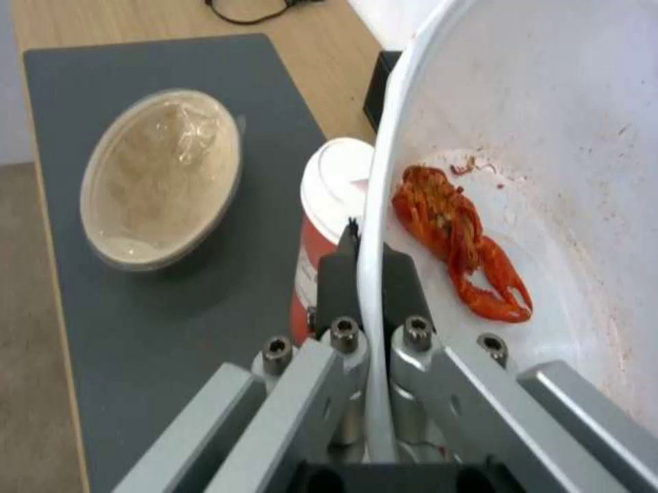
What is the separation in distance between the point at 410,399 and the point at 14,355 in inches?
51.67

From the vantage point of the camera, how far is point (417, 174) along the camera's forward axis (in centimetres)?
17.9

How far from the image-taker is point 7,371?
3.103 ft

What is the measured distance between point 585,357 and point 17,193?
163.4cm

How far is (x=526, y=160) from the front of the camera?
194 millimetres

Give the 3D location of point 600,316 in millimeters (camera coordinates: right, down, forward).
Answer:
(157, 31, 191)

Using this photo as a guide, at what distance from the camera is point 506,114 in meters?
0.183

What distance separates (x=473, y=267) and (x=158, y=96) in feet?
1.380

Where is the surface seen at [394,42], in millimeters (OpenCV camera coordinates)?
(149, -355, 767)

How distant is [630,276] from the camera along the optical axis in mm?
185

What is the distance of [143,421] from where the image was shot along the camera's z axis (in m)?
0.323

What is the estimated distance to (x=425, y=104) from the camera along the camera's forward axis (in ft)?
0.545

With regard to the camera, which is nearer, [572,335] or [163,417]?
[572,335]

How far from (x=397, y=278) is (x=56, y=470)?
1.152 metres

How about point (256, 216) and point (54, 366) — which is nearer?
point (256, 216)

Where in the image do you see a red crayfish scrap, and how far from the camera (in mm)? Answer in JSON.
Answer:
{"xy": [458, 240], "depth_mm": 179}

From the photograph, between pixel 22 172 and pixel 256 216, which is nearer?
pixel 256 216

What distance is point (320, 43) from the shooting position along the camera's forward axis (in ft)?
2.387
